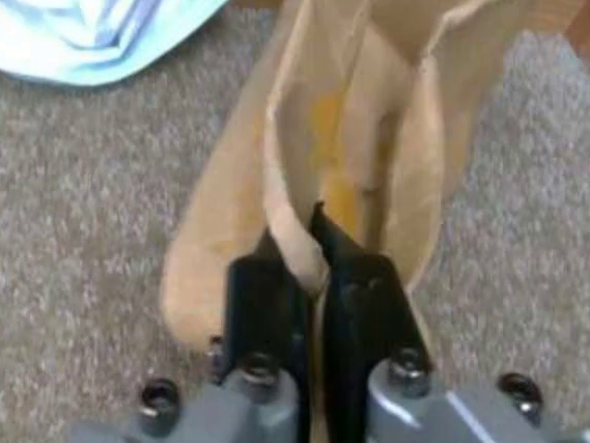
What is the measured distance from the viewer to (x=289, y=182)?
12.6cm

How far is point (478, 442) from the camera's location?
0.073 m

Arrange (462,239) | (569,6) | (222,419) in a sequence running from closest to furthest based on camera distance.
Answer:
(222,419), (462,239), (569,6)

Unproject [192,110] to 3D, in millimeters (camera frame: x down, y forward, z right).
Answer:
(-39, 236, -49)

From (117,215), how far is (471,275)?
0.509 feet

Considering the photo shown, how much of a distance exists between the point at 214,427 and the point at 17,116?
18.6 centimetres

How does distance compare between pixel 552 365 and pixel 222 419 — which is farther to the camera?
pixel 552 365

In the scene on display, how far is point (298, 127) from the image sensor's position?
133mm

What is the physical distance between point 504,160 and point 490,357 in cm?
8.7

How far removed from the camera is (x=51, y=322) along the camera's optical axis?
177mm

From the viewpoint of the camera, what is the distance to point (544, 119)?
0.289 metres

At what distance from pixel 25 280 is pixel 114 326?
0.037 metres

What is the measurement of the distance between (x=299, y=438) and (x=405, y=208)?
7.7 cm

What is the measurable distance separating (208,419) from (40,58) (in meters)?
0.187

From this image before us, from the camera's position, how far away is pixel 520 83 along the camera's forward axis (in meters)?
0.297

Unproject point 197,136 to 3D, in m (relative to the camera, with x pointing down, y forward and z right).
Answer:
(-0.029, 0.230, -0.045)

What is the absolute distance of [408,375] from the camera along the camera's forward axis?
0.089 metres

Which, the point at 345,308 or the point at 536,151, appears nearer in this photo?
the point at 345,308

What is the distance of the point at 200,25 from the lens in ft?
0.794

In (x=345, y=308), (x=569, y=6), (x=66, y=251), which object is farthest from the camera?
(x=569, y=6)

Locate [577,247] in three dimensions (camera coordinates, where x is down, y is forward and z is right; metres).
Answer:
(0.010, 0.253, 0.134)

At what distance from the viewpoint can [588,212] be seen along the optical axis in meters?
0.265

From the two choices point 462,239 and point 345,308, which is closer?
point 345,308
